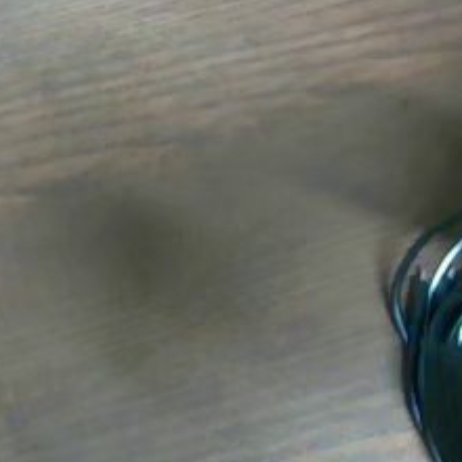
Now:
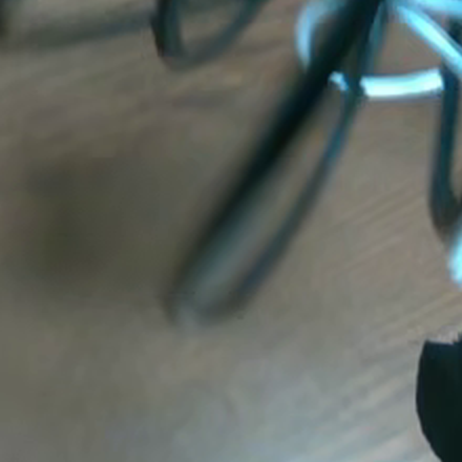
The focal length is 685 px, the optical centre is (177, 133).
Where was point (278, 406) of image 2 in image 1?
[372, 345]
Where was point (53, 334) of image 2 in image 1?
[187, 258]
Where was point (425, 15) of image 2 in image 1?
out of view
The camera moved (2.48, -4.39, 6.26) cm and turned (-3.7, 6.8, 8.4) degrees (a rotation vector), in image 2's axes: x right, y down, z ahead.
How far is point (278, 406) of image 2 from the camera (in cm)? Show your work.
Same point in image 1: (372, 345)
Lens distortion: small
Corrected for the turn = (372, 345) rotated by (3.7, -6.8, -8.4) degrees = (309, 269)
Shift in y = 269 − 406 = -137 px
Pixels from centre = 269 − 133 = 136 px
Depth = (focal length × move down − pixels from centre × move ahead) ÷ shift = (685 × (-4.39) − 136 × 6.26) ÷ (-137) = (-3007.15 − 851.36) ÷ (-137) = -3858.51 ÷ (-137) = 28.2 cm
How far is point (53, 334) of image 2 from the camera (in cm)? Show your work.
Same point in image 1: (187, 258)
Lens distortion: small
Corrected for the turn = (187, 258) rotated by (3.7, -6.8, -8.4) degrees = (121, 216)
Shift in y = 216 − 334 = -118 px
Pixels from centre = 216 − 133 = 83 px
Depth = (focal length × move down − pixels from centre × move ahead) ÷ shift = (685 × (-4.39) − 83 × 6.26) ÷ (-118) = (-3007.15 − 519.58) ÷ (-118) = -3526.73 ÷ (-118) = 29.9 cm
